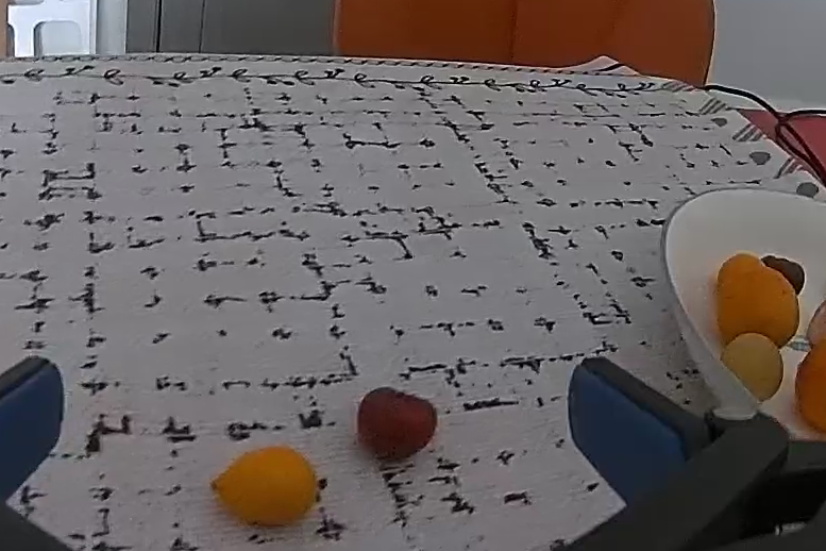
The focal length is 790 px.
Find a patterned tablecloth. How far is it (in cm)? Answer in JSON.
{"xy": [10, 277], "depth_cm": 29.4}
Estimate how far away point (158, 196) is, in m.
0.359
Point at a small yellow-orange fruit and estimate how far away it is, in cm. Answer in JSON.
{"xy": [267, 486], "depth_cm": 21.5}
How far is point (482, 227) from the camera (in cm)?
36.7
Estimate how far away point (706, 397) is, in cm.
28.6
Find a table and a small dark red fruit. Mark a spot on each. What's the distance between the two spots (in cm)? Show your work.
Table: at (158, 213), depth ≈ 34.7 cm
Small dark red fruit: at (394, 422), depth ≈ 24.0 cm
Offset in the image plane ≈ 11.3 cm
Depth offset = 34.7 − 24.0 = 10.7 cm
Total distance = √(offset in the image plane² + depth offset²) = √(11.3² + 10.7²) = 15.6 cm
